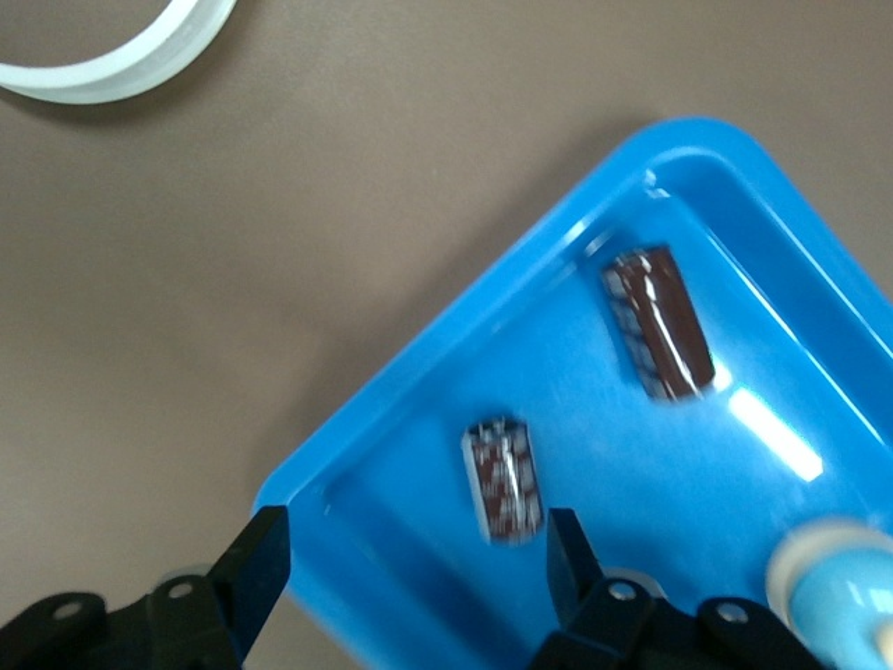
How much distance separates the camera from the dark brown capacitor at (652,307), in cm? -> about 21.0 centimeters
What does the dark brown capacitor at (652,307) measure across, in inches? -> about 1.2 inches
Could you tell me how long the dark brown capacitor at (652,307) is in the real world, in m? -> about 0.061 meters
